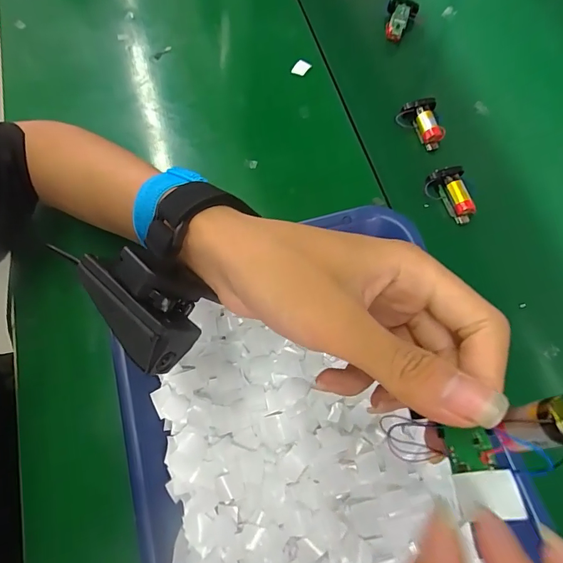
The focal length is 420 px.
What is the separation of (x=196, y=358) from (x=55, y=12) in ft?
1.43

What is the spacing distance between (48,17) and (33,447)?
1.485 feet

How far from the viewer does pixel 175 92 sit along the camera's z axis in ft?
1.41

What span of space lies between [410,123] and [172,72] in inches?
10.12

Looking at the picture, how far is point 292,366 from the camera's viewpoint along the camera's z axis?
0.32m

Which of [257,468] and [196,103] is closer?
[257,468]

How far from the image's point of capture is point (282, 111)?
16.73 inches

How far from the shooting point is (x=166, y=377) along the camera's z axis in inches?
12.28

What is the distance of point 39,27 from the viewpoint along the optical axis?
44.5cm

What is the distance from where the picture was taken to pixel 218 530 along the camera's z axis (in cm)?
28.3

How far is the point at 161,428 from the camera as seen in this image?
302 mm

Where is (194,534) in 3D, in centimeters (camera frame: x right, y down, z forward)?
(-5.8, 16.6, 27.9)

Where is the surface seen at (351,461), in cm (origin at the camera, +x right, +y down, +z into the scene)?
(4.8, 12.5, 29.8)

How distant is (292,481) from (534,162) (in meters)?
0.37

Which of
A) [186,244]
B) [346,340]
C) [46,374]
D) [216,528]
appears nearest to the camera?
[346,340]

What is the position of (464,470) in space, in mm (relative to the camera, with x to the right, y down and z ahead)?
(66, 68, 157)

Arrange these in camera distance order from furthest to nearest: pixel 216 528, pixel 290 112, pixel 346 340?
pixel 290 112 → pixel 216 528 → pixel 346 340

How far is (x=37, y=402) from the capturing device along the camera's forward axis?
32.3 cm

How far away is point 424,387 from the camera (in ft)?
0.48

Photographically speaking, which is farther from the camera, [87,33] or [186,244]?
[87,33]

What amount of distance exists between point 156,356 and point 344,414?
17.5 centimetres

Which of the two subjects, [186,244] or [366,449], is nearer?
[186,244]

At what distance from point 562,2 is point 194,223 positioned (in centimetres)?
54.1
